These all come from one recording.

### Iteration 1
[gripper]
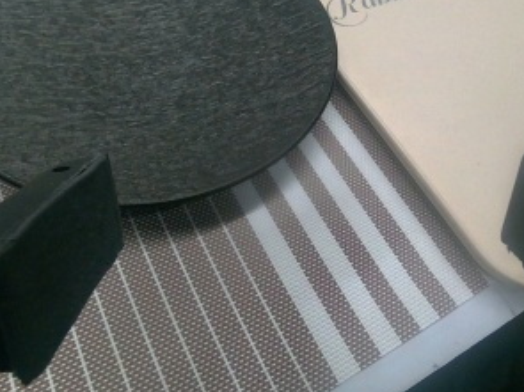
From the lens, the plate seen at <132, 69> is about 22.3 cm away.
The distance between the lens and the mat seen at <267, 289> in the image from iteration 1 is 17.6 cm.
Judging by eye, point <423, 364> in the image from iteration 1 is 16.4 cm from the camera.

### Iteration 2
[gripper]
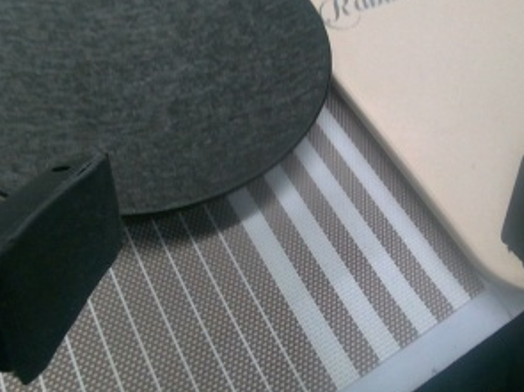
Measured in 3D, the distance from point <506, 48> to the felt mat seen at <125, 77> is 25.0 cm.
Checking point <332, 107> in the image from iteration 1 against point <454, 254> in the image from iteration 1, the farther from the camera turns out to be point <332, 107> in the image from iteration 1.
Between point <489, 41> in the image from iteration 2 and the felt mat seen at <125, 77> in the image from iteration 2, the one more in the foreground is the felt mat seen at <125, 77> in the image from iteration 2.

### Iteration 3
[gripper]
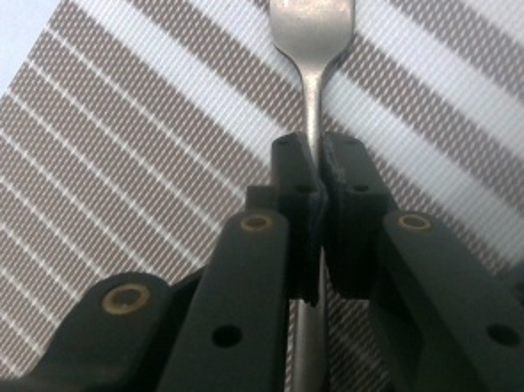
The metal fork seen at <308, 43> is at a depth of 9.8 cm.

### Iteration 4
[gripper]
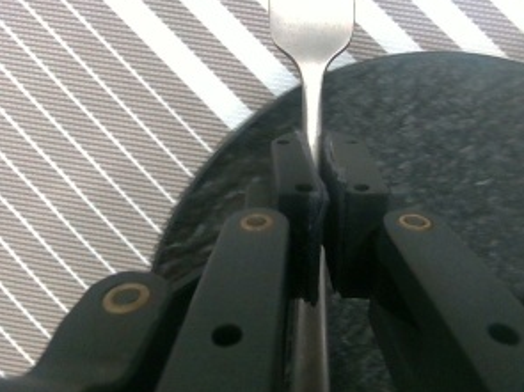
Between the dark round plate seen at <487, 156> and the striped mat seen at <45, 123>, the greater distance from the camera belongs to the striped mat.
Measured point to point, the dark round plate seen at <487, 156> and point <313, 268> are 8.8 cm apart.
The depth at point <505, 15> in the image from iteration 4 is 15.0 cm.
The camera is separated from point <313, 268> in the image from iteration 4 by 9.0 cm.
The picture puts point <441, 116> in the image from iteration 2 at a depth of 22.5 cm.
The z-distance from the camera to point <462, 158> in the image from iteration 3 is 10.1 cm.
